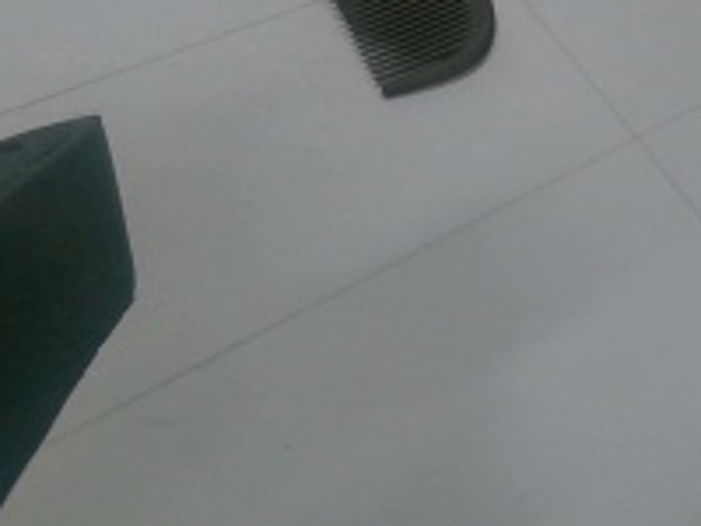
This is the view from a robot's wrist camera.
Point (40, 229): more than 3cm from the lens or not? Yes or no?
yes
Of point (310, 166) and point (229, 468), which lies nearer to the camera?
point (229, 468)
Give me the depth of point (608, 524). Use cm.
18.5cm
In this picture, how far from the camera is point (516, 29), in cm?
24.8cm
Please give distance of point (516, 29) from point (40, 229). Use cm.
20.6cm
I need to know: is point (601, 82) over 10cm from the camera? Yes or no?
yes
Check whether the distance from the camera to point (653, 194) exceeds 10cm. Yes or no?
yes
